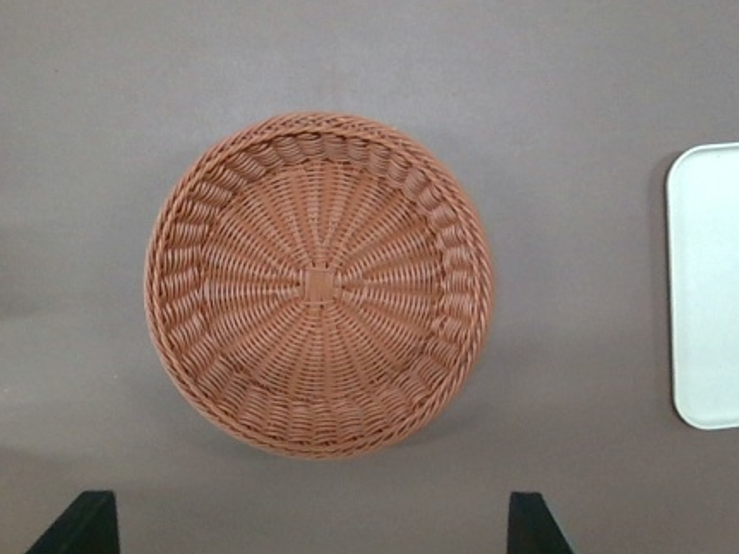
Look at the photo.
* **lens-to-point (695, 43) distance (cm):** 59.6
* **3D dist point (695, 43) to point (2, 539) (cm):** 79.0
* **straight-line distance point (306, 337) to point (52, 443) (cm):** 26.2
* **point (2, 539) depth (from camera) (cm):** 62.7
* **range to point (52, 443) (cm):** 61.8
* **point (4, 532) distance from lens (cm):** 62.6
* **point (580, 21) range from camera (cm):** 59.2
